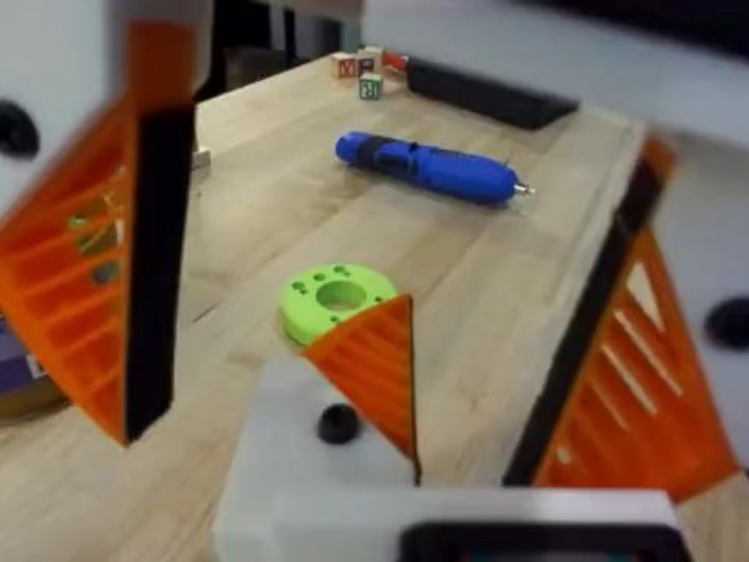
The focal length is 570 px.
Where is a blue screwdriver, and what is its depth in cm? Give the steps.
Position in the image: (467, 177)
Edges: (336, 143), (533, 193)
Size in the image = √((533 − 336)² + (193 − 143)²) = 203 px
Real size ≈ 22.5 cm
Depth = focal length × real size ÷ size in the image = 570 × 22.5 ÷ 203 = 63.2 cm
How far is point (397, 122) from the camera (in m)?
0.78
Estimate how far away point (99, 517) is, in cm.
29.3
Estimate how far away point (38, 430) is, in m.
0.33
